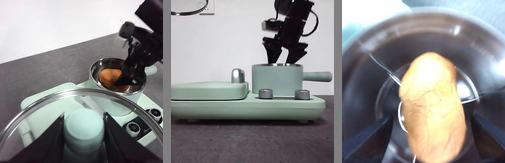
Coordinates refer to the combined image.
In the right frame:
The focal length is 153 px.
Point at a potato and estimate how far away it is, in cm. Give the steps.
Location: (434, 123)
Opposite edges: (402, 114), (460, 102)
Apparent span = sqrt((460 - 402)^2 + (114 - 102)^2) = 59 px
True span ≈ 4.5 cm
Depth = focal length * true span / apparent span = 153 * 4.5 / 59 = 11.7 cm
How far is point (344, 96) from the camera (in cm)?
11.9
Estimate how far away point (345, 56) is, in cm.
10.8
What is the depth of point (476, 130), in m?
0.108
